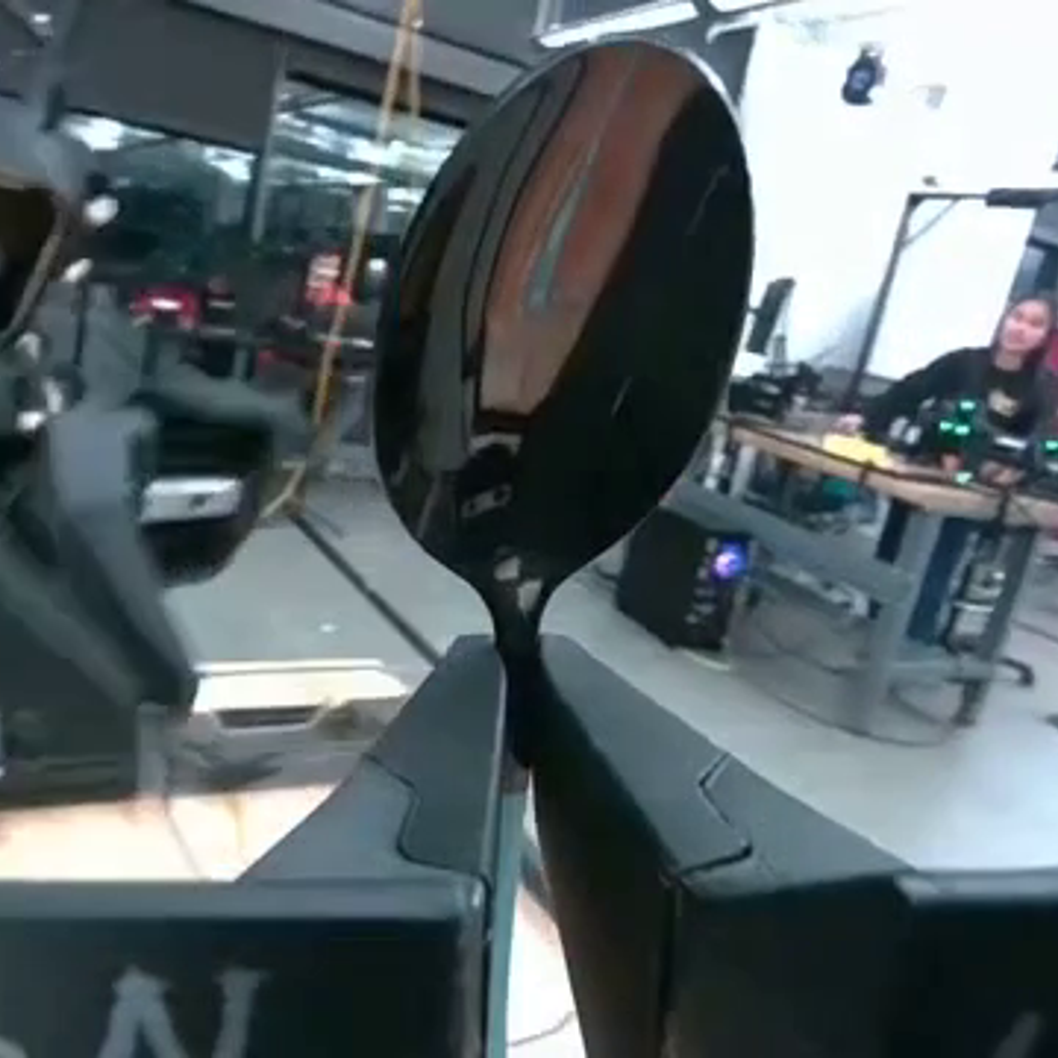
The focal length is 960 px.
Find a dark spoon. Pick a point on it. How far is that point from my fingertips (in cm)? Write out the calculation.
Where the fingertips would meet: at (534, 684), depth ≈ 10.9 cm
Dark spoon: at (568, 295), depth ≈ 10.2 cm
Ahead = object depth - fingertip depth = 10.2 - 10.9 = -0.7 cm
Right of the fingertips ≈ 0.3 cm
Down from the fingertips ≈ -4.3 cm
Total distance = √(ahead² + right² + down²) = √((-0.7)² + 0.3² + (-4.3)²) = 4.4 cm
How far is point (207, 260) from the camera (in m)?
4.161
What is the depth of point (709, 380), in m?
0.102
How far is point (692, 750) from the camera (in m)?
0.077
